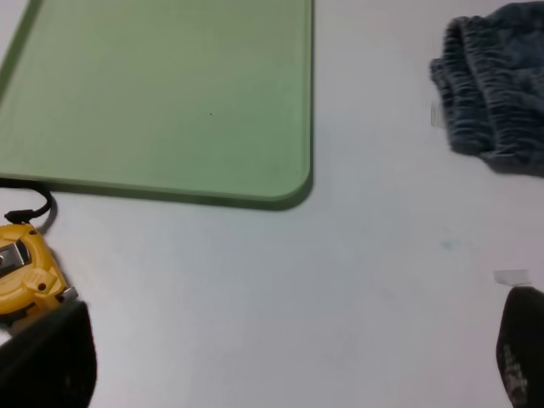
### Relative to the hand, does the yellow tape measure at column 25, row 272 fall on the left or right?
I'd say left.

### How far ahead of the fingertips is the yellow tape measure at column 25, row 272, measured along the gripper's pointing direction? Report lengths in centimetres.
Roughly 19.4 cm.

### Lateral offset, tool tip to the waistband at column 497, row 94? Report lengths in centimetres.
19.0 cm to the right, approximately.

